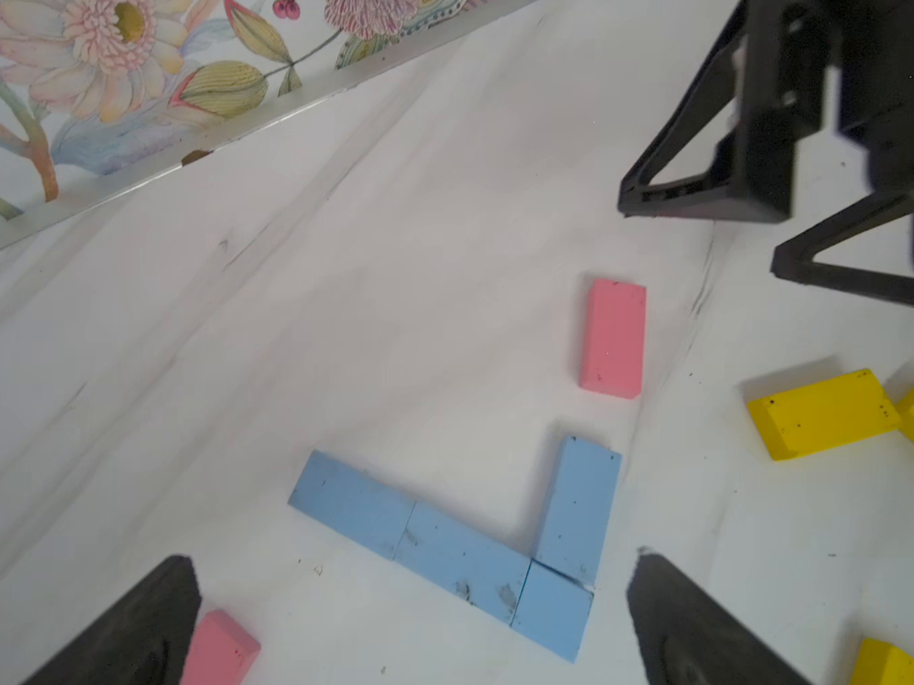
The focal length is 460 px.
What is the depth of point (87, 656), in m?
0.068
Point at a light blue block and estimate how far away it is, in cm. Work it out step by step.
Position in the image: (337, 495)
Edges: (301, 476), (403, 531)
Size in the image = sqrt((403 - 301)^2 + (531 - 476)^2) = 116 px
True size ≈ 5.8 cm
Depth = focal length * true size / size in the image = 460 * 5.8 / 116 = 23.0 cm
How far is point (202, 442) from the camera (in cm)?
26.1
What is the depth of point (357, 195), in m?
0.317
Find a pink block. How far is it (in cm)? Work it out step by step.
Position in the image: (618, 300)
Edges: (609, 394), (621, 282)
Size in the image = sqrt((621 - 609)^2 + (394 - 282)^2) = 113 px
True size ≈ 6.3 cm
Depth = focal length * true size / size in the image = 460 * 6.3 / 113 = 25.6 cm
